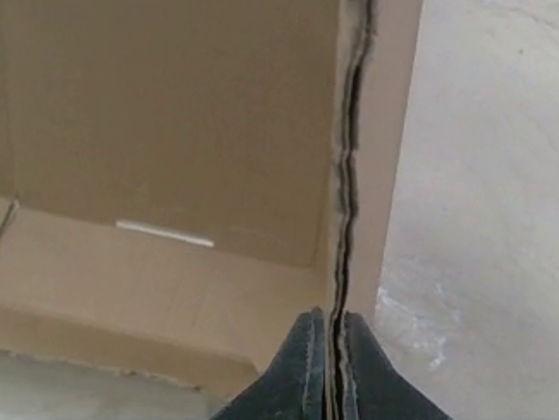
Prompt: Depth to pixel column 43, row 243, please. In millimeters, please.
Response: 440 millimeters

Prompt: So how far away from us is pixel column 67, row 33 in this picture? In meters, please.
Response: 0.367 meters

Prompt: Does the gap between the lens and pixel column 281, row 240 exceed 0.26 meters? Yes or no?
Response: Yes

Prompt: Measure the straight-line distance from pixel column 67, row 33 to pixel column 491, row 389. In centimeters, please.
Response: 27.8 centimeters

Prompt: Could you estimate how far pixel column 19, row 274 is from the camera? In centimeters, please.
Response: 42.8 centimeters

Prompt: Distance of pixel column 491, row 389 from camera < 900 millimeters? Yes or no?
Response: Yes

